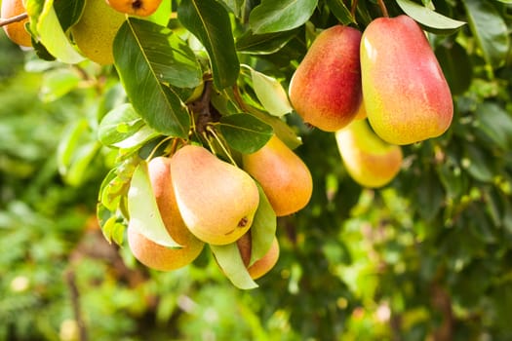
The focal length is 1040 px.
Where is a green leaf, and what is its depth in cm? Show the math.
Location: (150, 76)
Opposite edges: (129, 18), (172, 135)
Span in pixels = √((172 - 129)² + (135 - 18)²) = 125 px
Actual span ≈ 8.6 cm
Depth = focal length · actual span / span in pixels = 1040 · 8.6 / 125 = 71.6 cm
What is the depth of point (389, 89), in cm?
68.1
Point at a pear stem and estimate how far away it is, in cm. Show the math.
Location: (220, 143)
Opposite edges: (208, 126), (236, 166)
Span in pixels = √((236 - 208)² + (166 - 126)²) = 49 px
Actual span ≈ 3.6 cm
Depth = focal length · actual span / span in pixels = 1040 · 3.6 / 49 = 76.4 cm
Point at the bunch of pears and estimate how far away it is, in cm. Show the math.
Location: (218, 202)
Opposite edges: (127, 233), (308, 170)
Span in pixels = √((308 - 127)² + (233 - 170)²) = 192 px
Actual span ≈ 13.4 cm
Depth = focal length · actual span / span in pixels = 1040 · 13.4 / 192 = 72.6 cm
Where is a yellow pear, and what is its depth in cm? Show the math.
Location: (170, 222)
Opposite edges: (160, 157), (168, 270)
Span in pixels = √((168 - 160)² + (270 - 157)²) = 113 px
Actual span ≈ 8.0 cm
Depth = focal length · actual span / span in pixels = 1040 · 8.0 / 113 = 73.6 cm
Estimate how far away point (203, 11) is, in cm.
73.6
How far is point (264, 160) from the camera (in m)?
0.753
